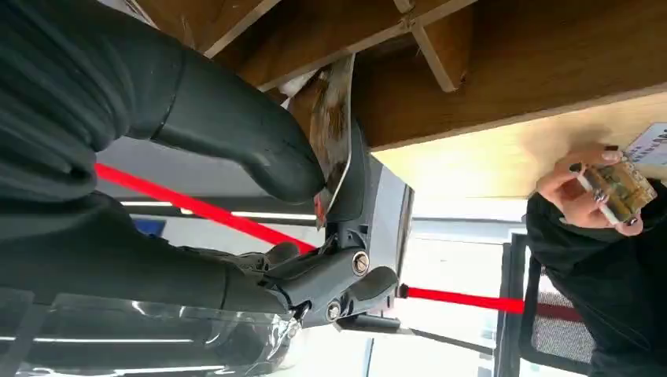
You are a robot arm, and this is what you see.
- Checking: how far is the spot at (484, 341) from my camera right now?
- 3.23 m
- Checking: how far is the spot at (402, 355) from my camera right now?
- 3.61 m
- Checking: how far is the spot at (577, 342) from my camera right now?
- 0.84 m
